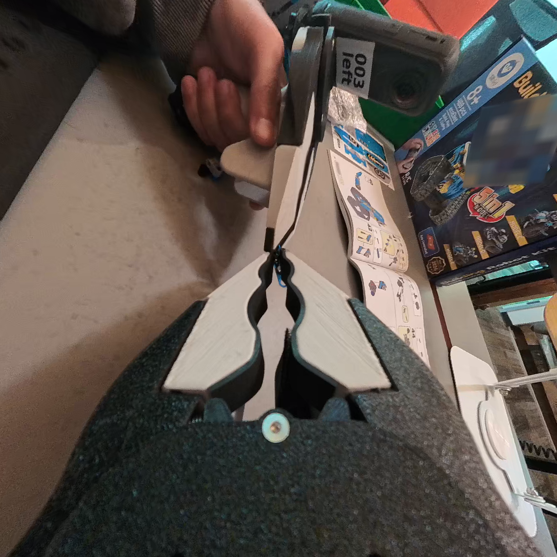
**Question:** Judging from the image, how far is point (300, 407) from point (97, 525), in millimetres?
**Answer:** 165mm

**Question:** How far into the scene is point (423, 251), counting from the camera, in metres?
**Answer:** 0.431m

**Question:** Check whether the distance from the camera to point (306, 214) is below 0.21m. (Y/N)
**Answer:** N

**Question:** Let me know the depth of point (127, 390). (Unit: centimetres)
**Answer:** 6.3cm

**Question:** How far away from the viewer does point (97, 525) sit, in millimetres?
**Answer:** 39mm

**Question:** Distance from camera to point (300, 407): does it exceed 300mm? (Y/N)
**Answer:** N

